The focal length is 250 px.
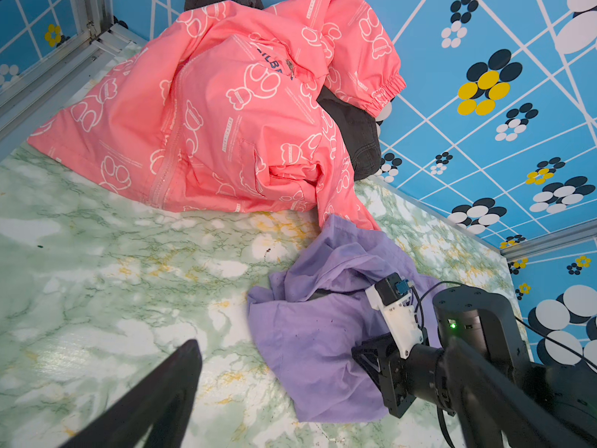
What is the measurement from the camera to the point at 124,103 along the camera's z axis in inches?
11.73

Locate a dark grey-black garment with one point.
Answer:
(361, 135)

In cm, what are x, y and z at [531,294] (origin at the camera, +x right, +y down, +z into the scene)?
(73.0, 20.6, 72.9)

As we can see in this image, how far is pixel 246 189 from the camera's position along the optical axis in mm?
344

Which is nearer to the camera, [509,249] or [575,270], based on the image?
[575,270]

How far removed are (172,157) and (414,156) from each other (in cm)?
51.6

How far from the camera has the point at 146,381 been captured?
7.6 cm

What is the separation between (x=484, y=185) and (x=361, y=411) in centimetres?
57.5

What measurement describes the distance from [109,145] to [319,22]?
0.324m

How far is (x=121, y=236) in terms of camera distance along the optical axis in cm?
33.3

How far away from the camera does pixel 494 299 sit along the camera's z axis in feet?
0.755

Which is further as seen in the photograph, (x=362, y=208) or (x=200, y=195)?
(x=362, y=208)

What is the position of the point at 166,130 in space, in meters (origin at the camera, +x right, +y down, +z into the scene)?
(-0.176, -0.120, 0.351)

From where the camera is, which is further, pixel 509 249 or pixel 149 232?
pixel 509 249

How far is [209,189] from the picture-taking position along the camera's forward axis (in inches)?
14.91

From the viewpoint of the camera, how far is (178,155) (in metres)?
0.355

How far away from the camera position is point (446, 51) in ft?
1.281

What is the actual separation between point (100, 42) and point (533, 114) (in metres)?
0.792

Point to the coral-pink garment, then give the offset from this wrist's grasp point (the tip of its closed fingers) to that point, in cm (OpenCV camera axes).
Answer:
(227, 116), offset (-8.8, -16.3, 19.4)
